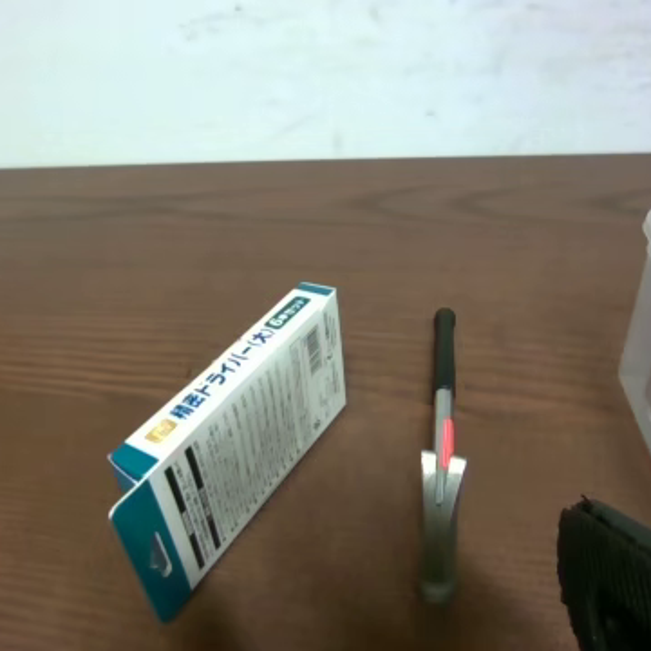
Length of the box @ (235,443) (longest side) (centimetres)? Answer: Somewhere around 14.5 centimetres.
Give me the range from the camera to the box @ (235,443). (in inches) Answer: Maybe 9.7 inches.
